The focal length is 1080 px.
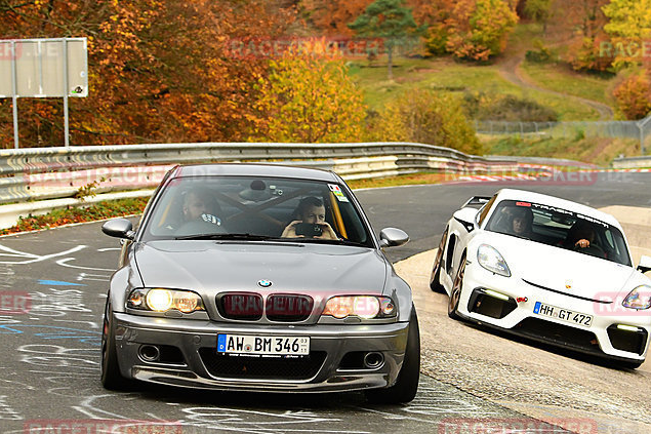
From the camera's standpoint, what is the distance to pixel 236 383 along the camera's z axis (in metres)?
5.94

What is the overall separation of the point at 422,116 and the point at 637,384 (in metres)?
69.4

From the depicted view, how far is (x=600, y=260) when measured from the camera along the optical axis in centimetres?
1097

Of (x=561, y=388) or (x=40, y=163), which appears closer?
(x=561, y=388)

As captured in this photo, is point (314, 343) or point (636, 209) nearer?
point (314, 343)

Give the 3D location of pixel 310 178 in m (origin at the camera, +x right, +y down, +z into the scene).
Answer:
(-0.11, -0.28, 7.75)

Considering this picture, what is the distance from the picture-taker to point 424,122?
78.2 m

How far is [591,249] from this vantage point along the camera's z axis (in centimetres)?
1125

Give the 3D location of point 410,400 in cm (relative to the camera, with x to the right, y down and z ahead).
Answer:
(51, 110, 646)

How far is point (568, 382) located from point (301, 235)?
269 centimetres

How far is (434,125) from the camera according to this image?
78.3 m

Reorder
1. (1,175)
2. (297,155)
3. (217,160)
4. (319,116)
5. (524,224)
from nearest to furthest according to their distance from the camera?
(524,224), (1,175), (217,160), (297,155), (319,116)

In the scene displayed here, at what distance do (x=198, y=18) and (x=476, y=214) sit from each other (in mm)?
22781

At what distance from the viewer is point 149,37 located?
3115 centimetres

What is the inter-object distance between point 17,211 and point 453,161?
29233 mm

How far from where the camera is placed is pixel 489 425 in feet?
20.3

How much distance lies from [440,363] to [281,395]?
1.91m

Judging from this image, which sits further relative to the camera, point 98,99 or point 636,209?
point 98,99

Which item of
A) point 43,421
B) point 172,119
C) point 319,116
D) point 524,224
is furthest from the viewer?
point 319,116

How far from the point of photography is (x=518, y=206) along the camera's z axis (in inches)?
463

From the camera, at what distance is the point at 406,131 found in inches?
3015

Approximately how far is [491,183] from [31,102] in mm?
14106

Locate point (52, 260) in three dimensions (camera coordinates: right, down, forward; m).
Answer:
(-3.13, 0.49, 12.38)
